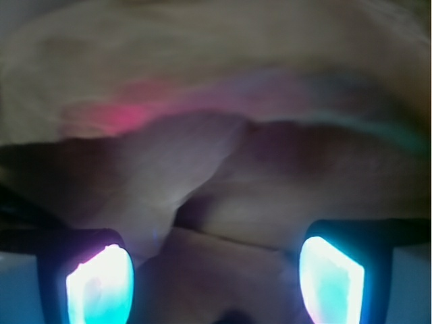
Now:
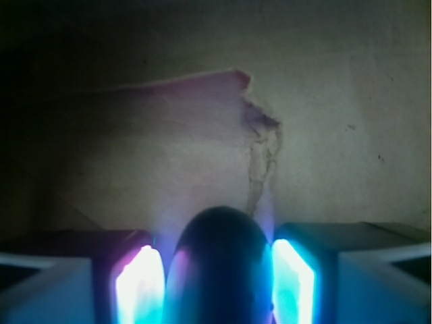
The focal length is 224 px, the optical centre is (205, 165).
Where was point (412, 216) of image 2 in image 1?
out of view
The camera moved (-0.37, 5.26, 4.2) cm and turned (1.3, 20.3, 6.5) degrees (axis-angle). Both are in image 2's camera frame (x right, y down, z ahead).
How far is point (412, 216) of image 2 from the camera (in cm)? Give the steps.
Match in image 1: out of view, so can't triangulate
Depth ≈ 6.5 cm
